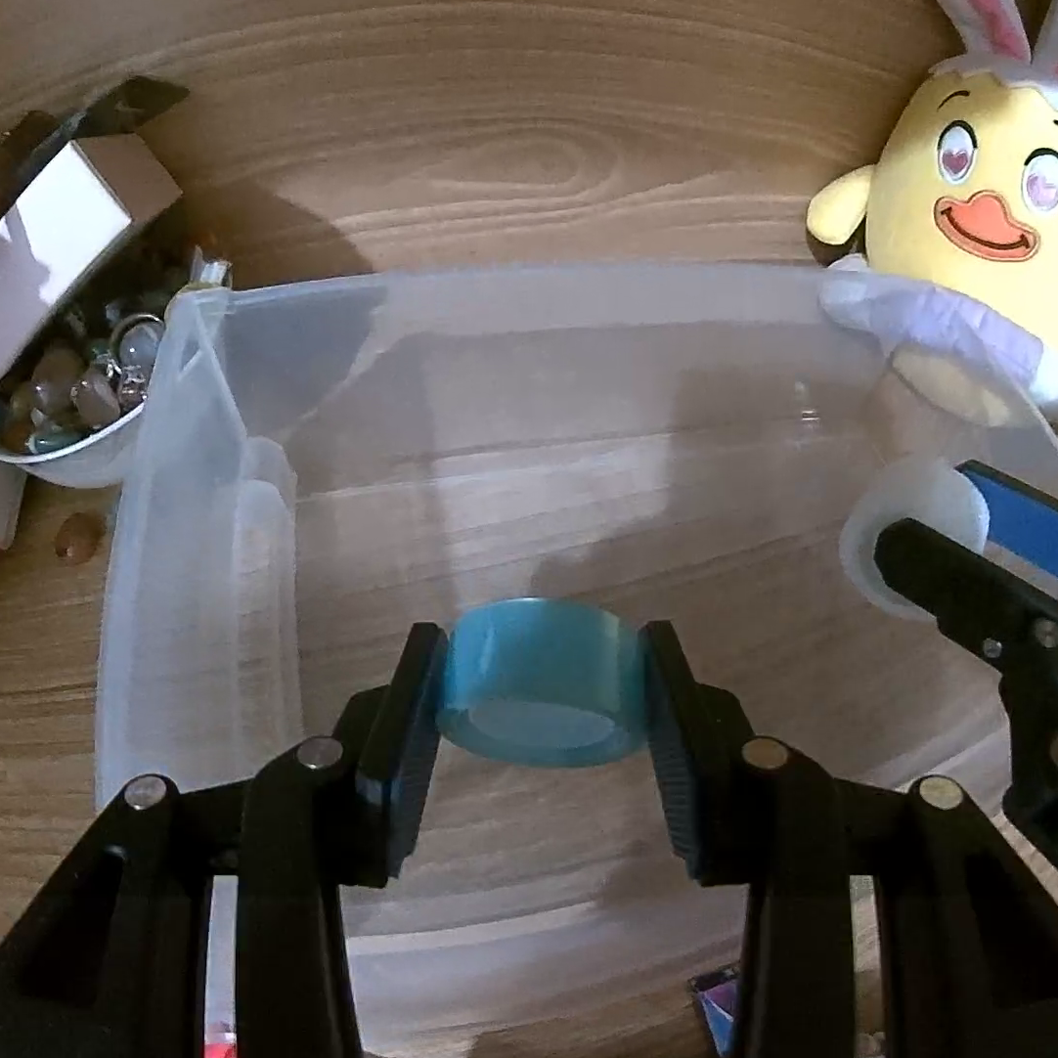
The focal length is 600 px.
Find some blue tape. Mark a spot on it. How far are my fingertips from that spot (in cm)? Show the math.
Where the fingertips would meet: pixel (542, 645), depth ≈ 13.1 cm
Blue tape: pixel (542, 683), depth ≈ 9.3 cm
Ahead = object depth - fingertip depth = 9.3 - 13.1 = -3.8 cm
Right of the fingertips ≈ 0.0 cm
Down from the fingertips ≈ -0.3 cm
Distance = √(ahead² + right² + down²) = √((-3.8)² + 0.0² + (-0.3)²) = 3.8 cm
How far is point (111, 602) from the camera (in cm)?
8.4
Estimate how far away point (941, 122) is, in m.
0.184
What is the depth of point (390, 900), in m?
0.123
